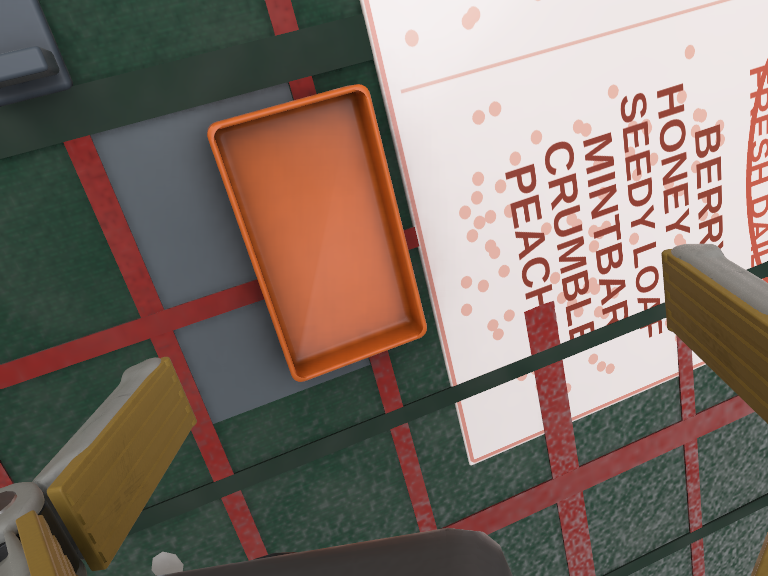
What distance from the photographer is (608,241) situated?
378mm

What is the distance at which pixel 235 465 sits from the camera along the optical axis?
347 millimetres

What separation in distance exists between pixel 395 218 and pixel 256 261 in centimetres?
7.5

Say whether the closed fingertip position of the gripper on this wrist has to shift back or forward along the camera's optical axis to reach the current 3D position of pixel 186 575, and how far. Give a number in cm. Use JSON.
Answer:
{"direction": "back", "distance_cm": 13.5}

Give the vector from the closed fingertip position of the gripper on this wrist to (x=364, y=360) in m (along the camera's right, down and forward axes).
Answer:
(-0.020, 0.028, 0.180)

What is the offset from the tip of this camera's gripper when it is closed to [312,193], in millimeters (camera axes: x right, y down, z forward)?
(-46, -65, 134)

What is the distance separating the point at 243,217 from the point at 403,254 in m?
0.086

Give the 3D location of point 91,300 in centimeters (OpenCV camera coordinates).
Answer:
(-14.9, 0.6, 29.6)

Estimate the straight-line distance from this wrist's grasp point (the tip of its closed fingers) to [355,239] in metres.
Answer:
0.156

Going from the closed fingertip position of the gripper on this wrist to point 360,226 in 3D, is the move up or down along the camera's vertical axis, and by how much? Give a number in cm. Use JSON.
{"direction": "up", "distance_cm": 4.9}

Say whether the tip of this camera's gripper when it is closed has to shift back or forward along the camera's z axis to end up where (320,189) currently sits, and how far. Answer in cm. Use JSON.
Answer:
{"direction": "forward", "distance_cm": 13.5}

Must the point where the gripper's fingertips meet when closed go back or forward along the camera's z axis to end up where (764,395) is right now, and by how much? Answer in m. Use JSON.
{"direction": "back", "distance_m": 0.052}

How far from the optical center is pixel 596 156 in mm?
356

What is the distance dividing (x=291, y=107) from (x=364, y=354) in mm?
135

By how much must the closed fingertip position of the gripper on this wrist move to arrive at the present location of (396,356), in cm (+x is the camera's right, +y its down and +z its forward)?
(0.0, 2.7, 18.6)

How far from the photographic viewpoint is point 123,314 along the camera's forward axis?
0.994 feet

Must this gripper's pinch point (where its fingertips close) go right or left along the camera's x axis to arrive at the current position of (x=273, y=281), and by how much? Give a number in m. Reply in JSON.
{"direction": "left", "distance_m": 0.068}

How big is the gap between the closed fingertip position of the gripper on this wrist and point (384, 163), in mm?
145

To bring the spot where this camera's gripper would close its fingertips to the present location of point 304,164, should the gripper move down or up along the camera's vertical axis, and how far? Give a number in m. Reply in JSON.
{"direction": "up", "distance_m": 0.080}

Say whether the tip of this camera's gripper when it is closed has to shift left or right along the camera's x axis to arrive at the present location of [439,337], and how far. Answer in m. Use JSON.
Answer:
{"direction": "right", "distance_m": 0.026}
